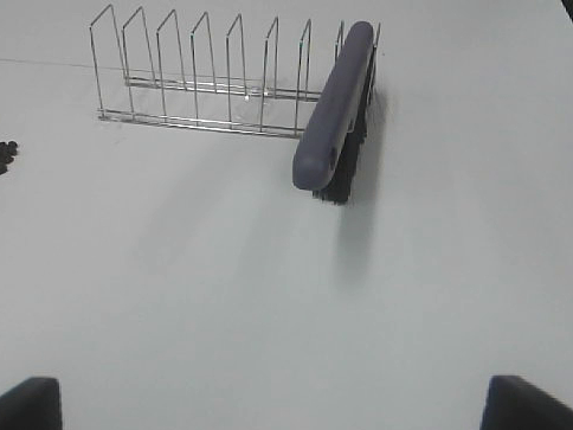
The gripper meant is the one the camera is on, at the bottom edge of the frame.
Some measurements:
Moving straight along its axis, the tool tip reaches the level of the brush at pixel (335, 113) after 36 centimeters.
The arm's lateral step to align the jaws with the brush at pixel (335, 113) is 6 centimeters to the right.
